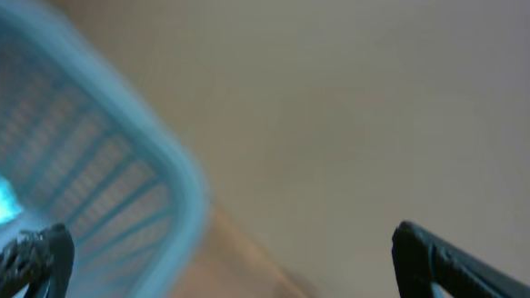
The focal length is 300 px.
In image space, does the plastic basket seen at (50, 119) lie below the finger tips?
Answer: No.
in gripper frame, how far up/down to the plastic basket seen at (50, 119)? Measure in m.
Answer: Go 0.049 meters down.
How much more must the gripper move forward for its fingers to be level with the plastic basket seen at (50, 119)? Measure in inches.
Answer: Something like 8.5 inches.
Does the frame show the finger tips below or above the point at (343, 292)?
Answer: The finger tips appear above the point at (343, 292) in the frame.
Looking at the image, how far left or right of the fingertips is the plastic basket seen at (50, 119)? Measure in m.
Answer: Probably 0.201 meters left.
